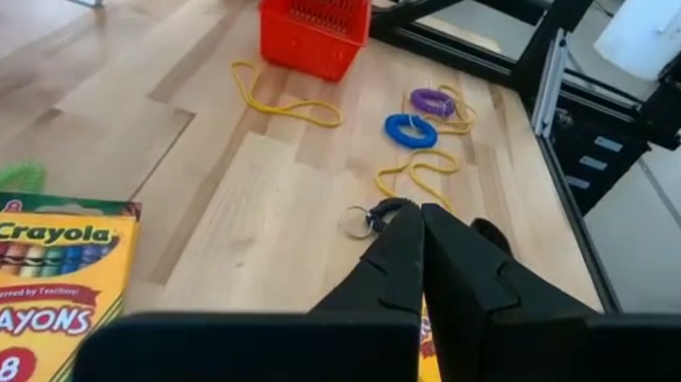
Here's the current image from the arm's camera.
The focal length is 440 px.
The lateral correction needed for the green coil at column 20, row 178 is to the left.
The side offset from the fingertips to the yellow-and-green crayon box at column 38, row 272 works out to eighteen centimetres left.
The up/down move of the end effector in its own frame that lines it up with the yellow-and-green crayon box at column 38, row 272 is seven centimetres down.
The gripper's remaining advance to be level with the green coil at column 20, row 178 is fourteen centimetres.
